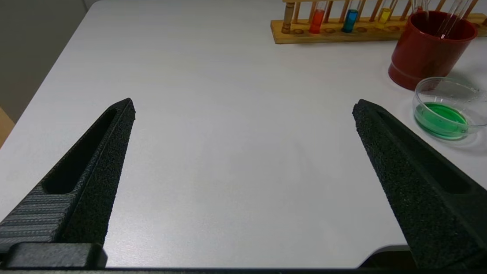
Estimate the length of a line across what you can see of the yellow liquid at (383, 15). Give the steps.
Actual size ≈ 4.2 cm
Endpoints: (379, 28), (387, 7)
Size in pixels = √((387 - 379)² + (28 - 7)²) = 22 px
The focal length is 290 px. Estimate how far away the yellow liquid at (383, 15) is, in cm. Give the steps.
Depth = focal length · actual size / size in pixels = 290 · 4.2 / 22 = 55.4 cm
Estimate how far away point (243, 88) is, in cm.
44.4
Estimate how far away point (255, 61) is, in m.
0.50
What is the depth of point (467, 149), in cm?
33.8
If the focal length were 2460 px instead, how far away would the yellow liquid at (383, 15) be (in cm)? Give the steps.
Depth = focal length · actual size / size in pixels = 2460 · 4.2 / 22 = 469.6 cm
